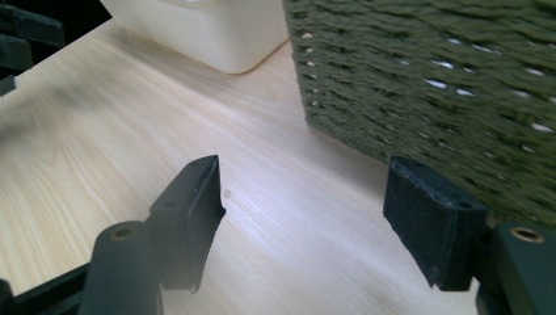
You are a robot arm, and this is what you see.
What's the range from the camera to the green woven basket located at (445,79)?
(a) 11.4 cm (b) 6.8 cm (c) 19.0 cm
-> (a)
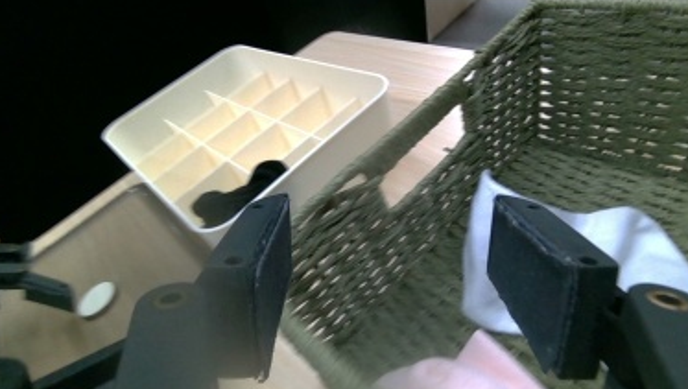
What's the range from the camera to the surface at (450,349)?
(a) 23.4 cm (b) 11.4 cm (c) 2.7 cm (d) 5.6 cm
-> (a)
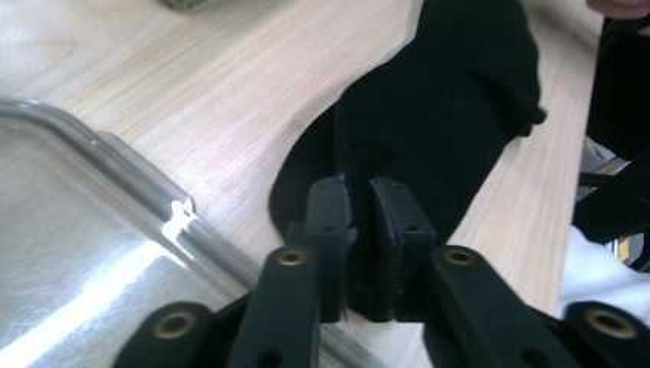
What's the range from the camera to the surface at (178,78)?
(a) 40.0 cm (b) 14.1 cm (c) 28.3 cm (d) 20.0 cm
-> (b)
